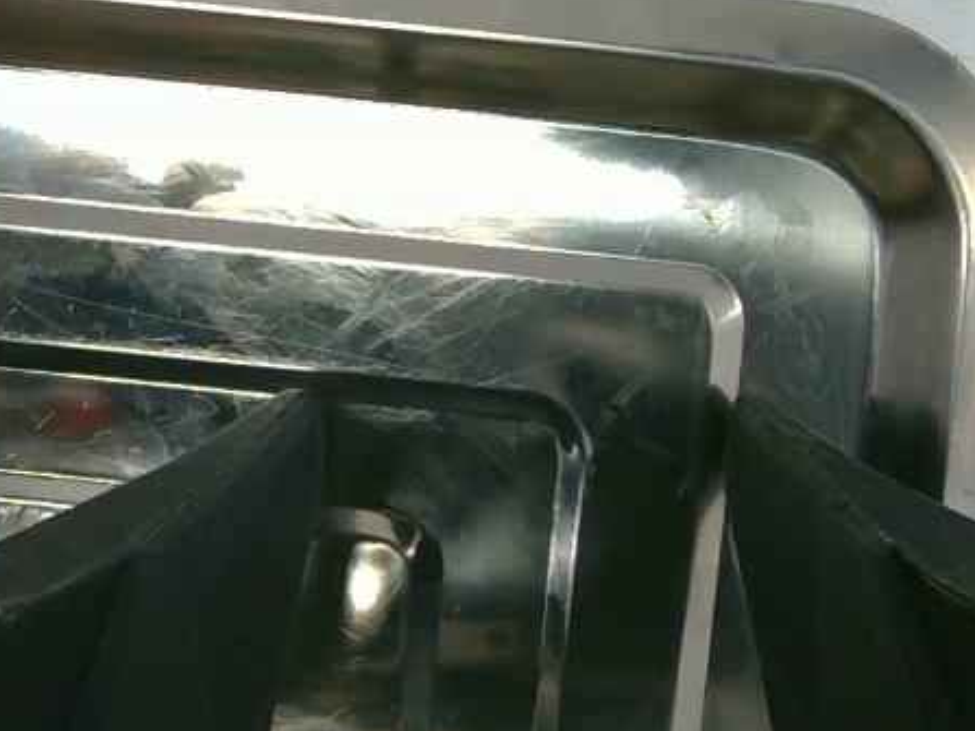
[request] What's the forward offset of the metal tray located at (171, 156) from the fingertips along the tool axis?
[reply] Around 3.2 cm
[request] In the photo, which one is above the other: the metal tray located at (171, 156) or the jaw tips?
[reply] The metal tray located at (171, 156)
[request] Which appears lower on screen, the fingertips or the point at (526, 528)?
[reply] The point at (526, 528)
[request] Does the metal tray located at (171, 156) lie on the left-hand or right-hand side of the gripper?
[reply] Left
